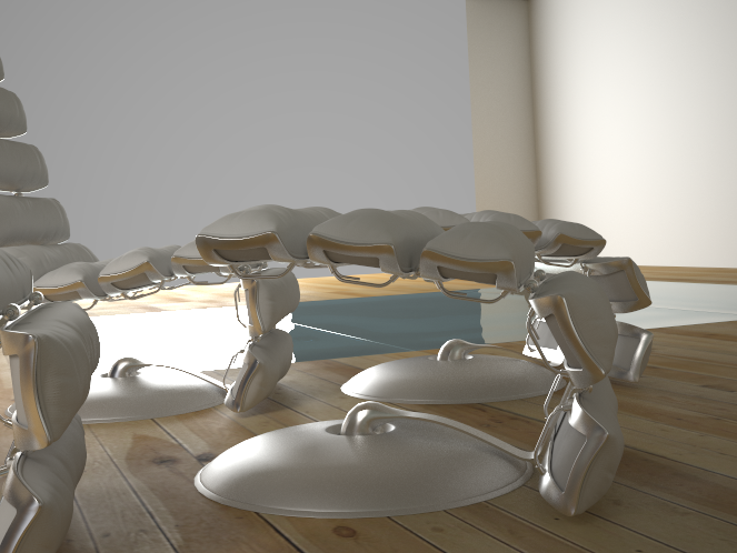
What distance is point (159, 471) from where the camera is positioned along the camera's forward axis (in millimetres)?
1677

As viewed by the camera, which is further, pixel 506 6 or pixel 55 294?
pixel 506 6

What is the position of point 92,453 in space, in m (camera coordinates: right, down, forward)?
(-0.51, 0.33, 1.83)

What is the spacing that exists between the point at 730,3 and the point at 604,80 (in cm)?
147

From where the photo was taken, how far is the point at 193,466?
5.58 ft

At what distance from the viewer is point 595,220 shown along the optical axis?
844 centimetres

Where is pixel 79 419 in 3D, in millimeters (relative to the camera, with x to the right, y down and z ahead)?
(-456, 225, 1550)

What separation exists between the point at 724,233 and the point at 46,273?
5.86m

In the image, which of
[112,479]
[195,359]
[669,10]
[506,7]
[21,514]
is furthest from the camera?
[506,7]

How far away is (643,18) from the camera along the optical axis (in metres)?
7.68

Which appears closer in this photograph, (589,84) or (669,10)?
(669,10)

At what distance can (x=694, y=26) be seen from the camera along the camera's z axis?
23.6 feet

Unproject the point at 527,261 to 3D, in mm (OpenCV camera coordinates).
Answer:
(254, -25, 1599)

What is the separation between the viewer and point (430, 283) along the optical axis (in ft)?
22.1

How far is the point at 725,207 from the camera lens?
7058mm

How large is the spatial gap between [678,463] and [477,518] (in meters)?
0.43

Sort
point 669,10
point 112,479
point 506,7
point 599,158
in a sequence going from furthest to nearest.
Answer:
point 506,7, point 599,158, point 669,10, point 112,479

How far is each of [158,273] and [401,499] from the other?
95 centimetres

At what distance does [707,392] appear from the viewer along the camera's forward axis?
2228mm

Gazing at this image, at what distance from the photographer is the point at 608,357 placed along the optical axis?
4.25 ft

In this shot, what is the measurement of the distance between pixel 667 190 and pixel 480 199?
1.87m

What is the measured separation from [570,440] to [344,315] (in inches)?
126

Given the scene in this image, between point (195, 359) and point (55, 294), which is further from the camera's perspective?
point (195, 359)
